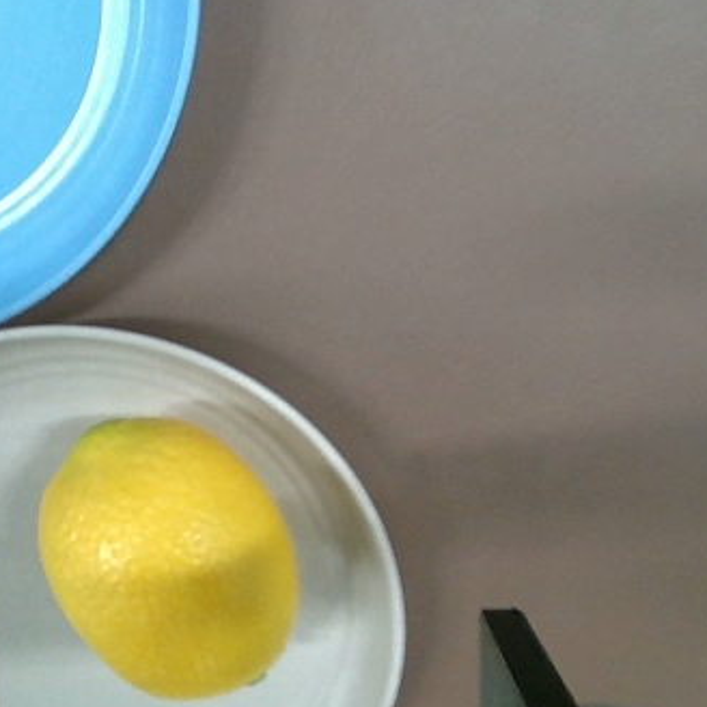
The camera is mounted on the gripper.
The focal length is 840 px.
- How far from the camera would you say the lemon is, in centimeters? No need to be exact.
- 22 centimetres
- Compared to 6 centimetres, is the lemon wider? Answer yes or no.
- yes
